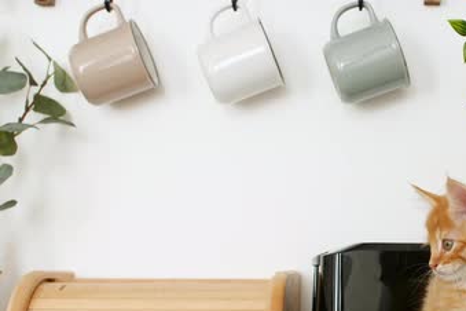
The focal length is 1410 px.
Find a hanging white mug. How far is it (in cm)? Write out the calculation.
Location: (239, 59)
Edges: (227, 7), (248, 97)
Size in the image = sqrt((248 - 227)**2 + (97 - 7)**2) = 92 px
Real size ~ 10.6 cm
Depth = focal length * real size / size in the image = 1410 * 10.6 / 92 = 162.5 cm
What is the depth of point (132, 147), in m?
1.70
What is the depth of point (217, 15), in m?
1.69
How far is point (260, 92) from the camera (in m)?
1.67
